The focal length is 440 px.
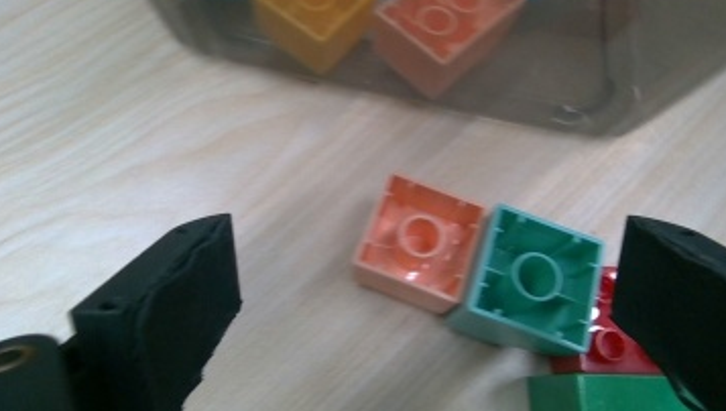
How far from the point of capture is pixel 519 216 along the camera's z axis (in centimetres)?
12.0

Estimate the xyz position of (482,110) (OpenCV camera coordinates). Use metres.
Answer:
(0.048, -0.037, 0.173)

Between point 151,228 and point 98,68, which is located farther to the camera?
point 98,68

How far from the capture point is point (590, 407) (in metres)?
0.104

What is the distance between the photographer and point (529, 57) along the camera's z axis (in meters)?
0.183

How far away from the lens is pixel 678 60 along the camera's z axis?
0.404 ft

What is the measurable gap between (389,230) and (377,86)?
69 mm

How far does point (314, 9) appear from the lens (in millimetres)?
141

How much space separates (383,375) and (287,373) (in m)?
0.029

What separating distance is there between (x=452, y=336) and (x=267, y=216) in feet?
0.242

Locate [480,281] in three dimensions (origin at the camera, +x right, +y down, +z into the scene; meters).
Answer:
(0.031, 0.020, 0.112)

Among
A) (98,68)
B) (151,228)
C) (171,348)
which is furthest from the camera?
(98,68)

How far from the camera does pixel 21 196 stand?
0.153 meters

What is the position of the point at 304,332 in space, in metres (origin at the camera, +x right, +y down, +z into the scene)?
(-0.018, 0.040, 0.139)

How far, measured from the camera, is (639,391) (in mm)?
106

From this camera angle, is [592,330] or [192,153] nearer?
[592,330]

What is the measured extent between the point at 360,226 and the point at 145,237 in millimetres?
71

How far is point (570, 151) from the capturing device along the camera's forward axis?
0.554 ft

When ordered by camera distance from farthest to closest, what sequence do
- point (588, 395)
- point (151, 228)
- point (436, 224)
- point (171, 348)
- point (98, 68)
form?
point (98, 68) → point (151, 228) → point (436, 224) → point (588, 395) → point (171, 348)

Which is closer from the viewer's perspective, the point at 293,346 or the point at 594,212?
the point at 293,346

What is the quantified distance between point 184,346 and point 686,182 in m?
0.185

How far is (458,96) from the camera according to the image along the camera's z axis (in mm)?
176

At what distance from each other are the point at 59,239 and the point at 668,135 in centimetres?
22.9
